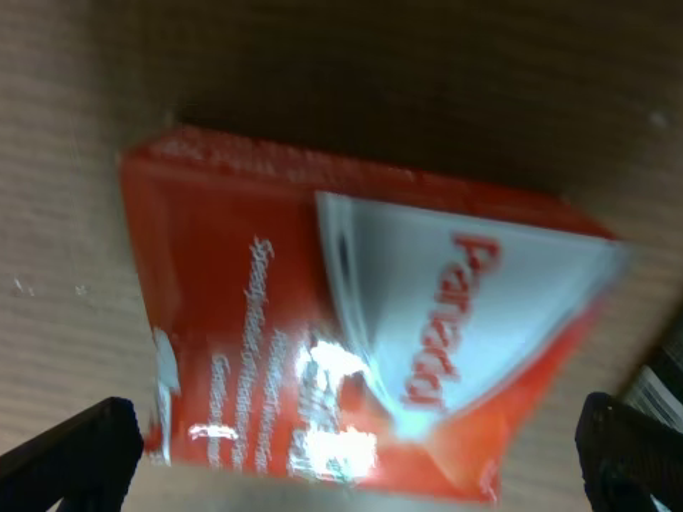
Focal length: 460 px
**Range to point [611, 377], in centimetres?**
Around 12.5cm.

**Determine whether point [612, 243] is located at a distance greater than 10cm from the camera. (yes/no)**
No.

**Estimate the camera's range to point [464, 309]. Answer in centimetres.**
Around 7.8cm.

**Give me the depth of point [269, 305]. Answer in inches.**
Around 3.1in.

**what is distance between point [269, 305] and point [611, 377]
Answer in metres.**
Around 0.101m.

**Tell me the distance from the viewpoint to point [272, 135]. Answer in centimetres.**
Around 9.8cm.

